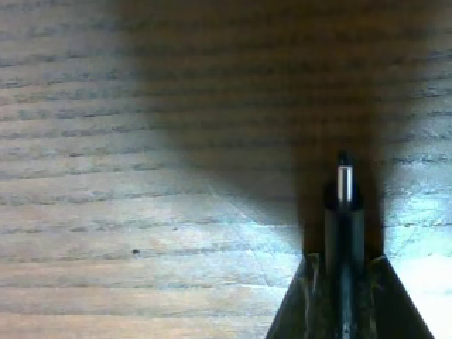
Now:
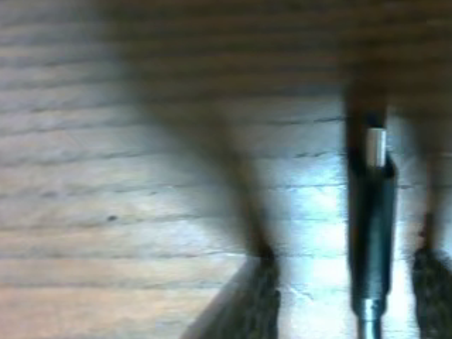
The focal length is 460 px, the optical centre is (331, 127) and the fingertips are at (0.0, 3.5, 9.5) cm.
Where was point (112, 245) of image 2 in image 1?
[134, 275]
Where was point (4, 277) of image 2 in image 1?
[32, 305]
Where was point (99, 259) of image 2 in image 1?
[121, 288]
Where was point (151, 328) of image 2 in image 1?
out of view
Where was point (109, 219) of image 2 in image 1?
[132, 252]
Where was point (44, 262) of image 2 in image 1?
[70, 290]
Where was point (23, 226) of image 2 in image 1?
[52, 258]
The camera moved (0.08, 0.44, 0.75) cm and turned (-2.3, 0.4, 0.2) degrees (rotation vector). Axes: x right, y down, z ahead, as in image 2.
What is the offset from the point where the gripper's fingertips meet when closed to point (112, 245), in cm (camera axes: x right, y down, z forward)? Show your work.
In image 1: (134, 275)
Lens distortion: small
Corrected for the turn = (134, 275) rotated by (2.3, -0.4, -0.2) degrees = (133, 256)
Disparity in x = 133 - 112 = 21 px
Pixels from centre = 133 - 331 = -198 px
Depth = (focal length × move right - pixels from centre × move ahead) / disparity = (460 × 0.08 - (-198) × 0.75) / 21 = (36.8 - (-148.5)) / 21 = 185.3 / 21 = 8.8 cm
Right of the camera = (x - centre x) × depth / focal length = (112 - 331) × 8.8 / 460 = -4.2 cm
Down from the camera = (y - centre y) × depth / focal length = (245 - 127) × 8.8 / 460 = 2.3 cm
Offset = (right, down, depth) - fingertips = (-4.2, 2.3, 8.8) - (0.0, 3.5, 9.5) = (-4.2, -1.2, -0.7) cm
If I closed now, would that point be between the fingertips? maybe
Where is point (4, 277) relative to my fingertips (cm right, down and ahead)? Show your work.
In image 1: (32, 305)
Lens distortion: small
Corrected for the turn = (32, 305) rotated by (2.3, -0.4, -0.2) degrees = (32, 286)
Disparity in x = 32 - 4 = 28 px
Pixels from centre = 32 - 331 = -299 px
Depth = (focal length × move right - pixels from centre × move ahead) / disparity = (460 × 0.08 - (-299) × 0.75) / 28 = (36.8 - (-224.25)) / 28 = 261.05 / 28 = 9.3 cm
Right of the camera = (x - centre x) × depth / focal length = (4 - 331) × 9.3 / 460 = -6.6 cm
Down from the camera = (y - centre y) × depth / focal length = (277 - 127) × 9.3 / 460 = 3.0 cm
Offset = (right, down, depth) - fingertips = (-6.6, 3.0, 9.3) - (0.0, 3.5, 9.5) = (-6.6, -0.5, -0.2) cm
If I closed now, would that point be between the fingertips? no
